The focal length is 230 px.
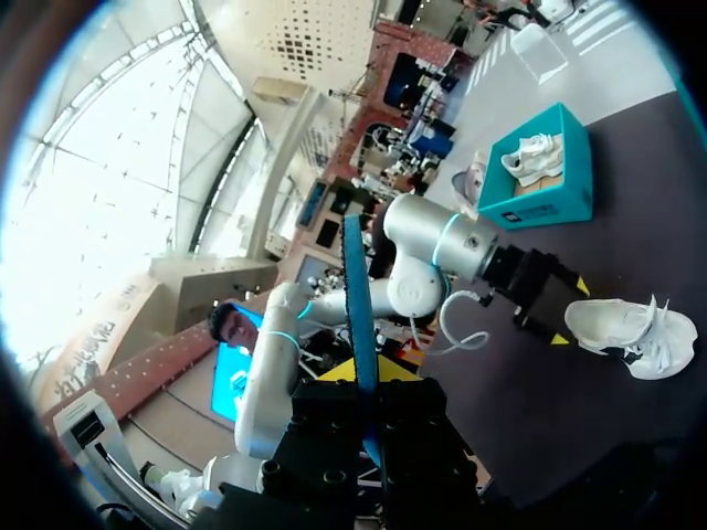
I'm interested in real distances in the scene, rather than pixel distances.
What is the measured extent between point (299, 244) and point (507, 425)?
768.1 centimetres

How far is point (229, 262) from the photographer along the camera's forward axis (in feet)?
21.618

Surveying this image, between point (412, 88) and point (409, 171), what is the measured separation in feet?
9.154

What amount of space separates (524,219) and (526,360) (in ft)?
1.282

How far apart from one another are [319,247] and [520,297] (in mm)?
7413

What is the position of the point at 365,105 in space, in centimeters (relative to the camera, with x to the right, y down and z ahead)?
(-14.1, -483.2, 552.3)

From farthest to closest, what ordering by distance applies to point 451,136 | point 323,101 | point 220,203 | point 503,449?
point 220,203, point 323,101, point 451,136, point 503,449

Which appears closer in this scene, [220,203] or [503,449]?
[503,449]

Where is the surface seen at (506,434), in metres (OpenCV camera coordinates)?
(0.319, 0.382, 0.373)

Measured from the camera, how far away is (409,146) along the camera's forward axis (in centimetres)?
455.6

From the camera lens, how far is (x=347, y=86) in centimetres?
513.6

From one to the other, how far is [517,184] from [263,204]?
7.804 metres

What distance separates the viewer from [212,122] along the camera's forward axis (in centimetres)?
466.8

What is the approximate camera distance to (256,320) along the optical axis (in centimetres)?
131.6

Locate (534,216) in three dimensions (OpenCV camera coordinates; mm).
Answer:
(450, -149, 510)

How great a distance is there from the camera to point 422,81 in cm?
482.5

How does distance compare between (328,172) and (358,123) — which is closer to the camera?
(358,123)

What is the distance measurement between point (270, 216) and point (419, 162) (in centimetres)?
523.5

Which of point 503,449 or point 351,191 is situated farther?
point 351,191

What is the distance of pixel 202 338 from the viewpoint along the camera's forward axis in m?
3.145

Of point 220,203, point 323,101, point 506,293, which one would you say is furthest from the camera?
point 220,203

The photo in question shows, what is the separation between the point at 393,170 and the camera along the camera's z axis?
529.5 centimetres

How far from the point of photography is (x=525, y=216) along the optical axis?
0.537 meters
